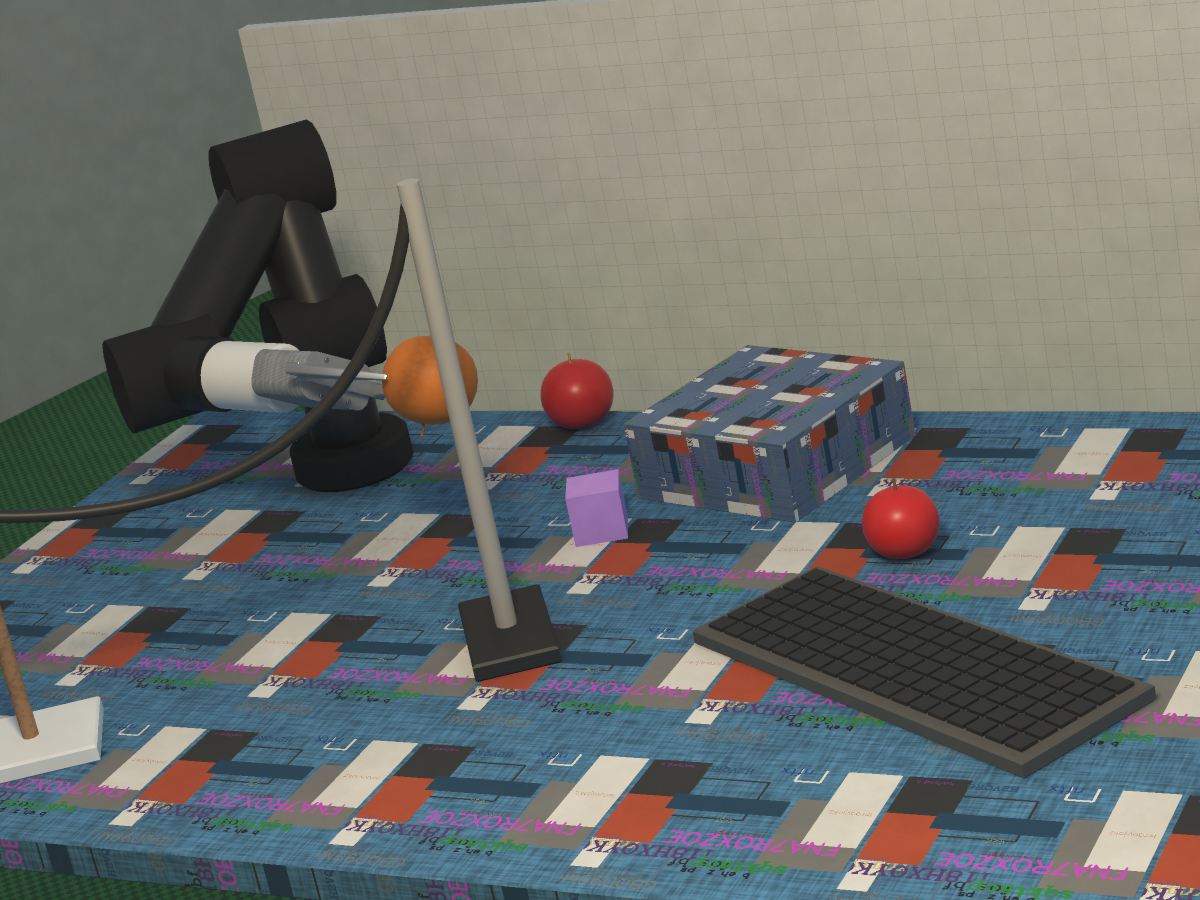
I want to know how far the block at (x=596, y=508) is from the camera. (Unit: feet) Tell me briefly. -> Approximately 7.6 feet.
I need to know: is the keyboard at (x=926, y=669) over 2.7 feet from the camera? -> Yes
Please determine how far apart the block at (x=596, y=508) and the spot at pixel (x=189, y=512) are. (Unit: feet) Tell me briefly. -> I get 1.5 feet.
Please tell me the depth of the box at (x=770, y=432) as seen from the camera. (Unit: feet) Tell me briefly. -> It's 7.5 feet away.
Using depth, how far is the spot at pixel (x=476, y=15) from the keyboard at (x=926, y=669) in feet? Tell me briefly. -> ~3.5 feet
